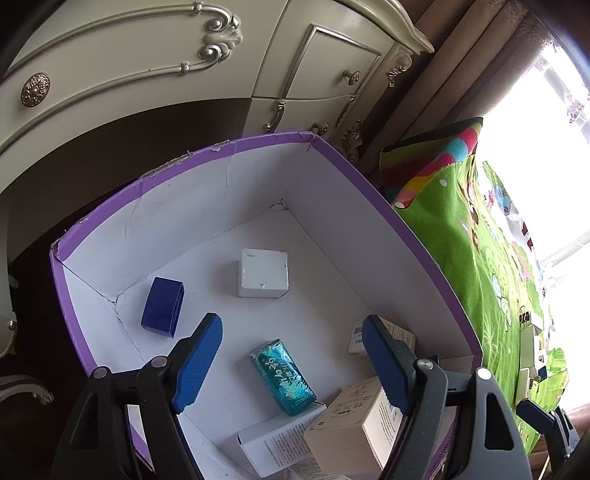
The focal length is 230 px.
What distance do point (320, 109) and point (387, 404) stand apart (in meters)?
0.387

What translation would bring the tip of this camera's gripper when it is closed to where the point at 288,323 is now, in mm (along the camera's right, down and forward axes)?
(-2, 36, 97)

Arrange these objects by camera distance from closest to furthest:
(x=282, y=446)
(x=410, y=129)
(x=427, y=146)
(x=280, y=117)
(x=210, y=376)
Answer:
(x=282, y=446) → (x=210, y=376) → (x=280, y=117) → (x=427, y=146) → (x=410, y=129)

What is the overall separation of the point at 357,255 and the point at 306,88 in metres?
0.222

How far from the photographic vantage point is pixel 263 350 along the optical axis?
0.186 meters

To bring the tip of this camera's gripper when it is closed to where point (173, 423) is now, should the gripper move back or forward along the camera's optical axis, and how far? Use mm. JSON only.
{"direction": "back", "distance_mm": 87}

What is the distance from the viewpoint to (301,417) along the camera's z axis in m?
0.160

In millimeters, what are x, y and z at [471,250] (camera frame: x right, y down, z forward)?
(192, -4, 185)

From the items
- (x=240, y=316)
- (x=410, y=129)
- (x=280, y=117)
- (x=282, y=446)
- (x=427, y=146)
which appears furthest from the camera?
(x=410, y=129)

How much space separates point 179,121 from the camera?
196 mm

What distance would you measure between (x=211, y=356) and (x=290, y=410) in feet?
0.398

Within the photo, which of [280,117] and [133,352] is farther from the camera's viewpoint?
[280,117]

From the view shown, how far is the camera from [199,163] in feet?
0.483

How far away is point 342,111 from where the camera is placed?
0.380 metres

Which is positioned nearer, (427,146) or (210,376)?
(210,376)

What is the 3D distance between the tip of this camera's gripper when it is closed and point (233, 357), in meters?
0.104

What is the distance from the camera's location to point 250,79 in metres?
0.190

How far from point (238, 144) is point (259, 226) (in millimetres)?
118

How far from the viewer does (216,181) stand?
0.585 ft

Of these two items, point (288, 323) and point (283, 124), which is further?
point (283, 124)

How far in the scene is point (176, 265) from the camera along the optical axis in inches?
8.35

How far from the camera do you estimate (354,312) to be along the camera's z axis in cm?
25.9

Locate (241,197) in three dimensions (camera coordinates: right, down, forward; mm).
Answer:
(-50, -58, 223)

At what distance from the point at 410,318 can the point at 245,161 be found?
0.768ft

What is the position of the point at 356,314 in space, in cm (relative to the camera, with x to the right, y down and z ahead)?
(7.8, 7.1, 25.9)

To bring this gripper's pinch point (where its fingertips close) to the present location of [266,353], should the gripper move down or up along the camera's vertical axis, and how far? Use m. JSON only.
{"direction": "down", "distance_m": 0.051}

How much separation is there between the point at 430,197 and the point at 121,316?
1.091 ft
